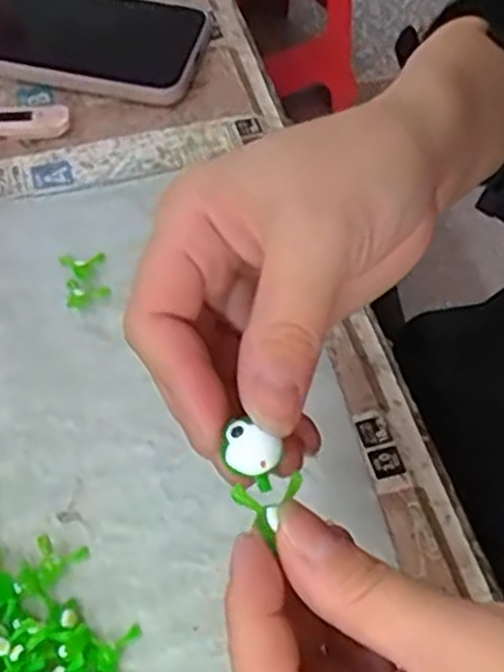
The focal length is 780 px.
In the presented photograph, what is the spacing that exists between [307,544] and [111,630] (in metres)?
0.128

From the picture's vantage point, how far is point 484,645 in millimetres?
158

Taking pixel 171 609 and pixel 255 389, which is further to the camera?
pixel 171 609

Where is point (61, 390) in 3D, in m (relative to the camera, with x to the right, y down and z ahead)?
(-0.081, 0.024, 0.331)

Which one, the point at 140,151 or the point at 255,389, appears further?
the point at 140,151

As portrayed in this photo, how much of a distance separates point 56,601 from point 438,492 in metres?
0.154

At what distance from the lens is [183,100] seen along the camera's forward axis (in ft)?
1.433

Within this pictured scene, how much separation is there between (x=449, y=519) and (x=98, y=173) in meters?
0.244

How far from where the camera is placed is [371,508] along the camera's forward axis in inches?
11.75

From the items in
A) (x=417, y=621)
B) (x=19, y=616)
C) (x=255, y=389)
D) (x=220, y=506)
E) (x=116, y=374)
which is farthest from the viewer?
(x=116, y=374)

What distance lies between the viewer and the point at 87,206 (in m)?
0.391

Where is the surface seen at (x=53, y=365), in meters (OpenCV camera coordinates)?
(-0.086, 0.013, 0.339)

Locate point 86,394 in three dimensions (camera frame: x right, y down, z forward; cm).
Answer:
(-7.0, 2.5, 33.0)

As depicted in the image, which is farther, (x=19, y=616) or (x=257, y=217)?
(x=19, y=616)

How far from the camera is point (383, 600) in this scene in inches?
6.58

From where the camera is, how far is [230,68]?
458 mm

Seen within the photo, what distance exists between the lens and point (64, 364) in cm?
34.0

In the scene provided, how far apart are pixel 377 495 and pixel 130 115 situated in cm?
25.3

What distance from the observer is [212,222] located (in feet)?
0.671

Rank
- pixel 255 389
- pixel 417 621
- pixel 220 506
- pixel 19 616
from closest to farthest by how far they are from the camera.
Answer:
pixel 417 621 → pixel 255 389 → pixel 19 616 → pixel 220 506

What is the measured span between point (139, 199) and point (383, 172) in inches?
8.23

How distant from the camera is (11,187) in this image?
402 mm
